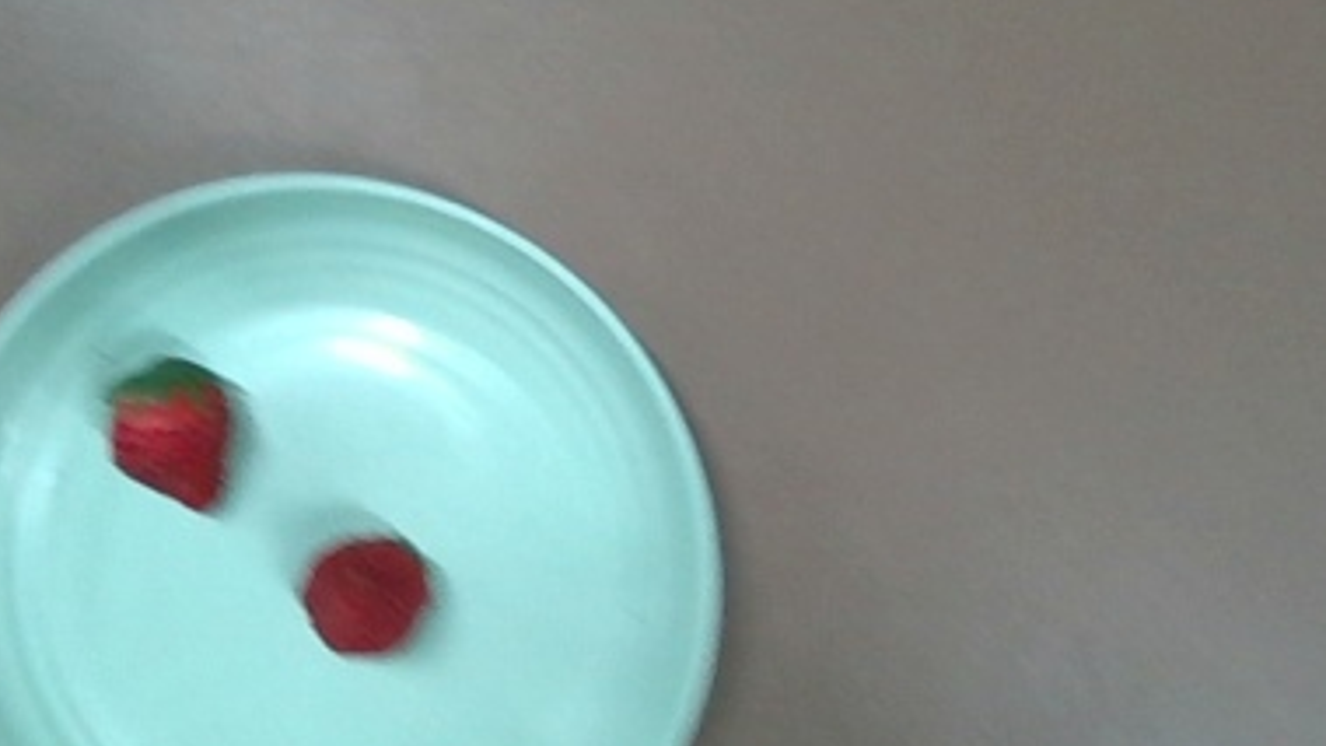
Query: distance from camera to the strawberry near (166, 415)?
(A) 16.8 cm (B) 32.7 cm (C) 63.6 cm (D) 123.8 cm
Result: (B) 32.7 cm
Query: Hey, how wide's the strawberry near (166, 415)?
Result: 2.8 cm.
